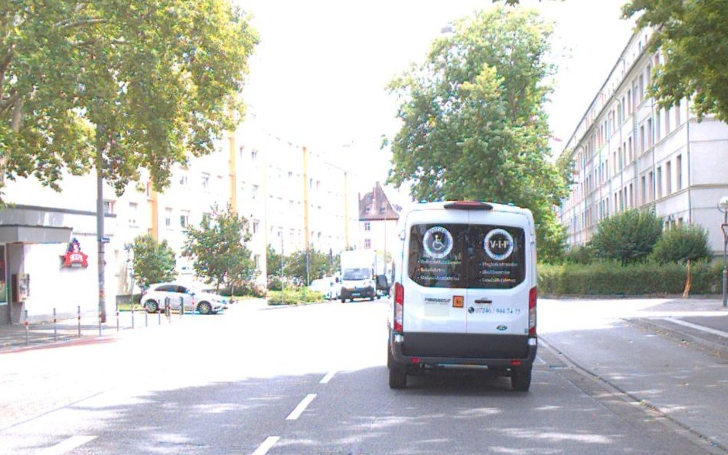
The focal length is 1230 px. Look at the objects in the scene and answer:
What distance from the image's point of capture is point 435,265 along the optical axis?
52.3ft

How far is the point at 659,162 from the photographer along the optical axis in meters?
69.3

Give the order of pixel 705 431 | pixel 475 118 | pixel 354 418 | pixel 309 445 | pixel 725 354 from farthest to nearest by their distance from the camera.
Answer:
pixel 475 118, pixel 725 354, pixel 354 418, pixel 705 431, pixel 309 445

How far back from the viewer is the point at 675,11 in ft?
76.4

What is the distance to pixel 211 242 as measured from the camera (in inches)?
3151

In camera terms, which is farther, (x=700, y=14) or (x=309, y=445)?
(x=700, y=14)

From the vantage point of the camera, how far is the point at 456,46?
7692 cm

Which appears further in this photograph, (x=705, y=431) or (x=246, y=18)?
(x=246, y=18)

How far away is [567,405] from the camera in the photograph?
14816mm

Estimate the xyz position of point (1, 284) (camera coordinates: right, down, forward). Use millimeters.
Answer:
(-13481, 2024, 46521)

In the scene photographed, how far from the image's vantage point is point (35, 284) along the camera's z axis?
49.3 meters

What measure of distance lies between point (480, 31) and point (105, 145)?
3303 centimetres

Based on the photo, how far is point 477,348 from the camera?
1585 cm

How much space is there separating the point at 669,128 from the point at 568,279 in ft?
38.7

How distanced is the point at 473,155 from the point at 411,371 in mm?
56490

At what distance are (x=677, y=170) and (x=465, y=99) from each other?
15052mm

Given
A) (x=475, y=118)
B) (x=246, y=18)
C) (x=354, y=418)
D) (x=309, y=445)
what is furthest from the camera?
(x=475, y=118)

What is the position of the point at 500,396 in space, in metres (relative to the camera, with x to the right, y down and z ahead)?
(1.80, 2.11, 16.00)

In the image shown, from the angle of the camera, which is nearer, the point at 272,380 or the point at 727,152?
the point at 272,380

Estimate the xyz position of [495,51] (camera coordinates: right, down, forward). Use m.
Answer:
(8.05, -10.21, 75.17)

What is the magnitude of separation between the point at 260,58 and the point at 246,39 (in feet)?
14.2

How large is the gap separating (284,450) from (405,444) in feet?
3.74

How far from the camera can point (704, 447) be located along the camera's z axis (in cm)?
1128
